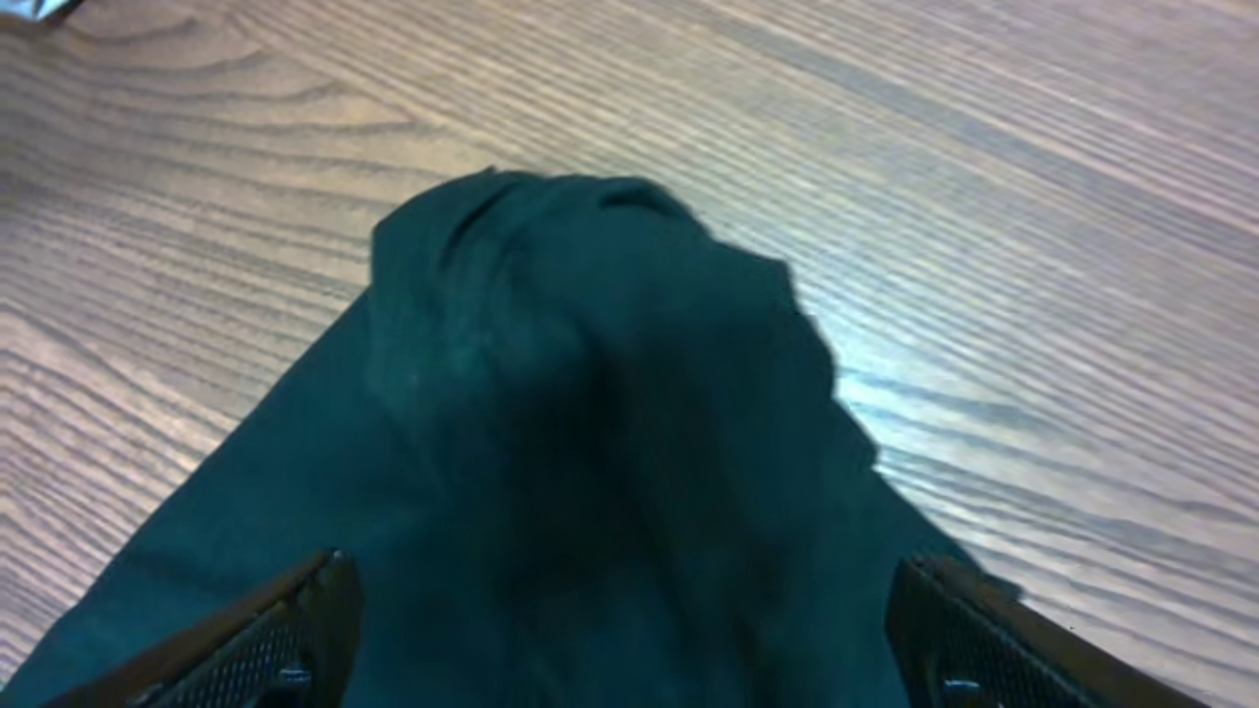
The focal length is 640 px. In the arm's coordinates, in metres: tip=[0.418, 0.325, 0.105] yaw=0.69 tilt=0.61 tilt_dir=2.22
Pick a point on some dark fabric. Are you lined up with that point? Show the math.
Dark fabric: at (593, 557)
Where the gripper would land if it went straight down: (613, 524)
Error right in the image ≈ -0.007 m
Error up in the image ≈ -0.005 m
Image right, in the arm's axes = (cos(yaw), sin(yaw)) = (cos(0.69), sin(0.69)) = (0.771, 0.637)
Image up, in the arm's axes = (-sin(yaw), cos(yaw)) = (-0.637, 0.771)
Move = error right × image right + error up × image up = -0.007 × (0.771, 0.637) + (-0.005) × (-0.637, 0.771) = (-0.002, -0.008) m
New position = tip + move = (0.418, 0.325) + (-0.002, -0.008) = (0.416, 0.317) m
Length of the move = √((-0.002)² + (-0.008)²) = 0.008 m
Lined up (within 0.02 m)? 0.008 < 0.02, so yes
